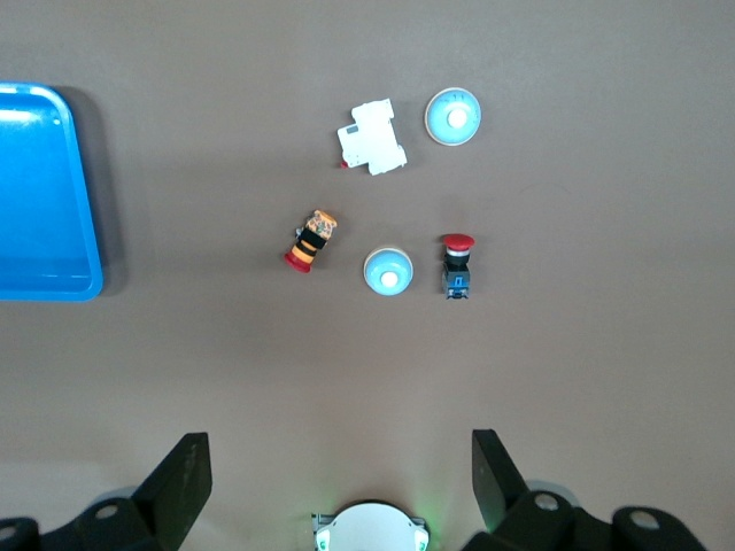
how much sideways and how much vertical for the gripper to target the red-topped button at <457, 241>
0.123 m to the right and 0.059 m up
How far back from the lens is the red-topped button at <457, 241>?
0.549 m
